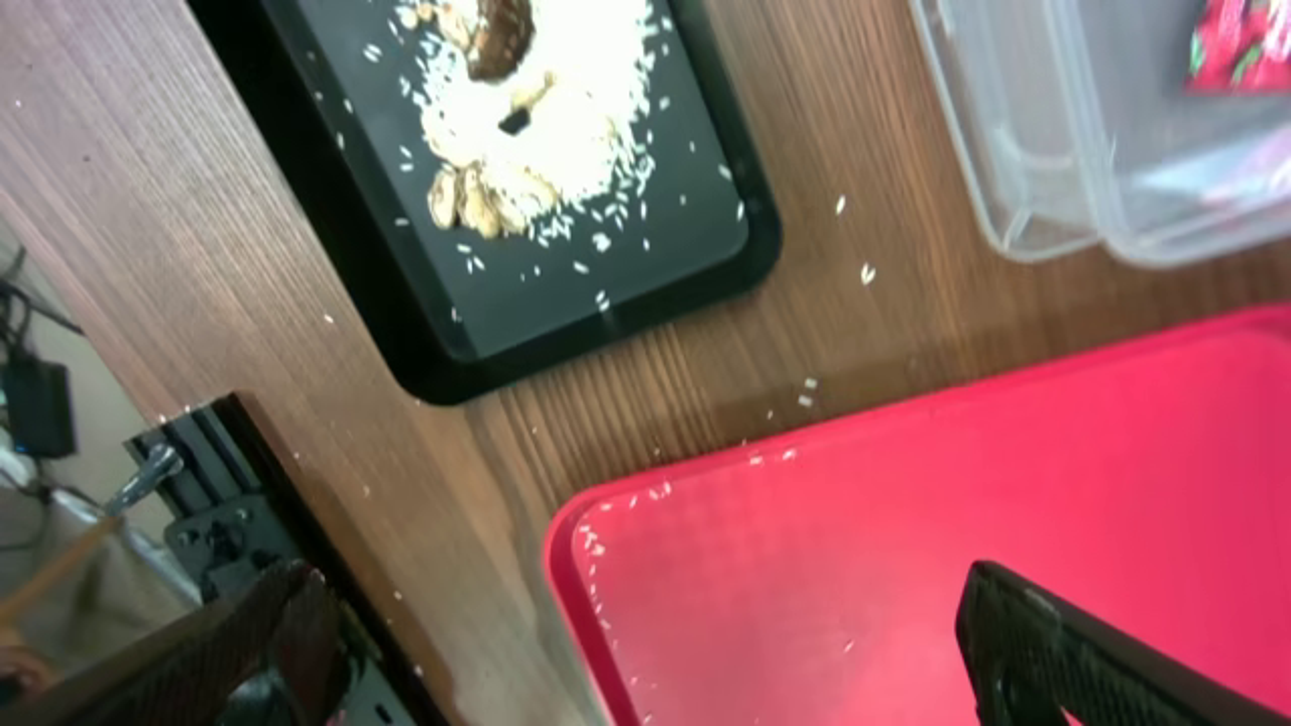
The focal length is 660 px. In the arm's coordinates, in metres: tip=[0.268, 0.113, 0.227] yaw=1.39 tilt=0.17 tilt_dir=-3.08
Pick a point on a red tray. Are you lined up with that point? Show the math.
Red tray: at (759, 565)
Spot straight below the gripper: (665, 302)
Error right in the picture ≈ 0.054 m
Error up in the picture ≈ -0.153 m
Picture right, in the arm's axes = (cos(yaw), sin(yaw)) = (cos(1.39), sin(1.39)) = (0.180, 0.984)
Picture up, in the arm's axes = (-sin(yaw), cos(yaw)) = (-0.984, 0.180)
Move = error right × picture right + error up × picture up = 0.054 × (0.180, 0.984) + (-0.153) × (-0.984, 0.180) = (0.160, 0.026) m
Goal = tip + move = (0.268, 0.113) + (0.160, 0.026) = (0.428, 0.139) m
Length of the move = √(0.160² + 0.026²) = 0.162 m
Lined up (within 0.02 m)? 0.162 ≥ 0.02, so no
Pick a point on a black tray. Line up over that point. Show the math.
Black tray: at (468, 325)
Spot straight below the gripper: (665, 302)
Error right in the picture ≈ -0.100 m
Error up in the picture ≈ -0.017 m
Picture right, in the arm's axes = (cos(yaw), sin(yaw)) = (cos(1.39), sin(1.39)) = (0.180, 0.984)
Picture up, in the arm's axes = (-sin(yaw), cos(yaw)) = (-0.984, 0.180)
Move = error right × picture right + error up × picture up = -0.100 × (0.180, 0.984) + (-0.017) × (-0.984, 0.180) = (-0.001, -0.101) m
Goal = tip + move = (0.268, 0.113) + (-0.001, -0.101) = (0.267, 0.012) m
Length of the move = √((-0.001)² + (-0.101)²) = 0.101 m
Lined up before moving (within 0.02 m)? 0.101 ≥ 0.02, so no
